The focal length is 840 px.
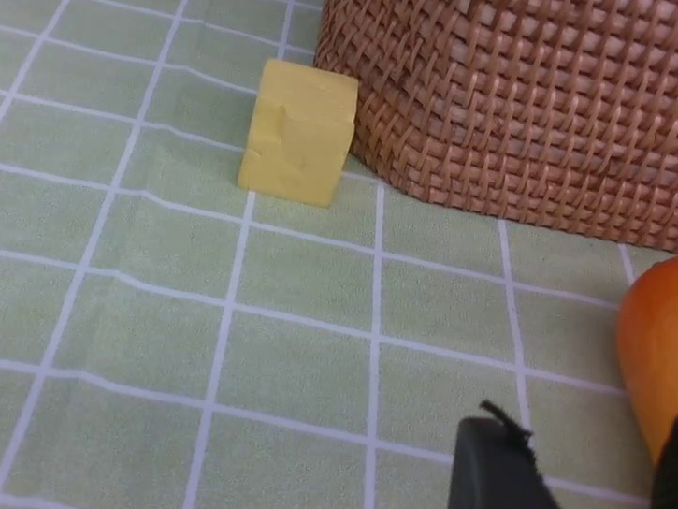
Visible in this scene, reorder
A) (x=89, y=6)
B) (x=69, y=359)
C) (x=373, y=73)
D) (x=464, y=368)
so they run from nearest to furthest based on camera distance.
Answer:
1. (x=69, y=359)
2. (x=464, y=368)
3. (x=373, y=73)
4. (x=89, y=6)

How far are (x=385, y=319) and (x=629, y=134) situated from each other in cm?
10.9

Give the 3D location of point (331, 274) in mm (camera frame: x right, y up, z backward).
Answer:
(-3, -7, -290)

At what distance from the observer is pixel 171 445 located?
8.99 inches

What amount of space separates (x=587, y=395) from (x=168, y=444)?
0.14 meters

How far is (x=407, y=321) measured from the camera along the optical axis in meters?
0.28

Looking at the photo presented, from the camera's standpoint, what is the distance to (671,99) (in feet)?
0.97

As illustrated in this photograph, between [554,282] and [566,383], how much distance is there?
0.05 meters

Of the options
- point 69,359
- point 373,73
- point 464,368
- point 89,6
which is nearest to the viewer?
point 69,359

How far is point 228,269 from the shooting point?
0.917 feet

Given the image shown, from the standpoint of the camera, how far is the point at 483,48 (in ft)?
0.94

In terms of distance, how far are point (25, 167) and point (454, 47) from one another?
0.15 metres

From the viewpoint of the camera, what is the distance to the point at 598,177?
0.32 metres

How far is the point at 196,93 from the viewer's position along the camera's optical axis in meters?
0.34

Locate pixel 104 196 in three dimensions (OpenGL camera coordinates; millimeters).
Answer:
(-82, 21, -290)

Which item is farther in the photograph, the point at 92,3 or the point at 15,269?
the point at 92,3

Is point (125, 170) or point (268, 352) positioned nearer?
point (268, 352)

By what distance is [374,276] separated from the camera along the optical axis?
0.29 meters

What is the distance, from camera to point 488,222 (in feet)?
1.09

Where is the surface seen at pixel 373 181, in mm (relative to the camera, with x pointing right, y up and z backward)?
(13, 29, -330)

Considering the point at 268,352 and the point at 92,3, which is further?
the point at 92,3

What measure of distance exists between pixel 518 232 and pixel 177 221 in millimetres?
131

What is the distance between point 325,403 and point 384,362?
0.090 feet
